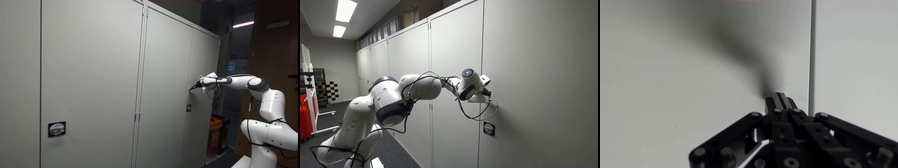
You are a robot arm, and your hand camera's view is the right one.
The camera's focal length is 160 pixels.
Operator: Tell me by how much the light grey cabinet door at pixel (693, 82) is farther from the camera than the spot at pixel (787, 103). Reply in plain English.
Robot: Estimated 4.3 centimetres.
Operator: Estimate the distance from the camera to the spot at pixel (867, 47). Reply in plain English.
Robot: Maybe 20.5 centimetres.
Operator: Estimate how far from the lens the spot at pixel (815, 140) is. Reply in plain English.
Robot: Maybe 8.7 centimetres.
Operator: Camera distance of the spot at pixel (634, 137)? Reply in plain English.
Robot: 19.4 centimetres, roughly.
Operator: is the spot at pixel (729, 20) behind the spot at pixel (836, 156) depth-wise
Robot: yes
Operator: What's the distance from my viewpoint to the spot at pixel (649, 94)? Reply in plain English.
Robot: I'd say 18.9 centimetres.
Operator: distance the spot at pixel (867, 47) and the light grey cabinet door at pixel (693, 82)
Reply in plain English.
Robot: roughly 22.4 centimetres
